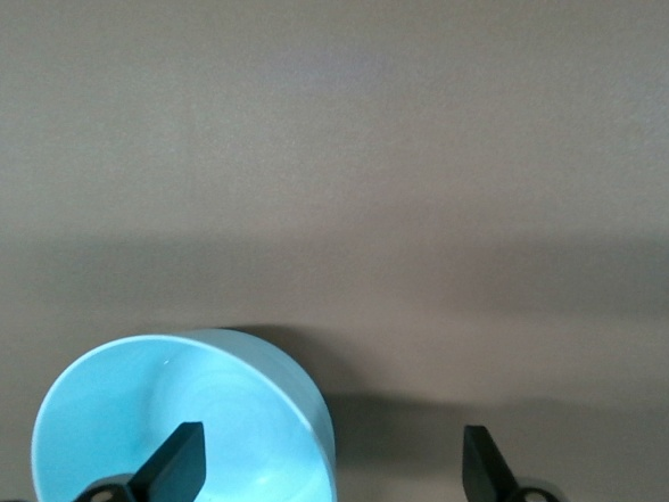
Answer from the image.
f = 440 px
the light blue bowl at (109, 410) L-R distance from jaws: Left: 10.0 centimeters.
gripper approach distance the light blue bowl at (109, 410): 2.5 centimeters.
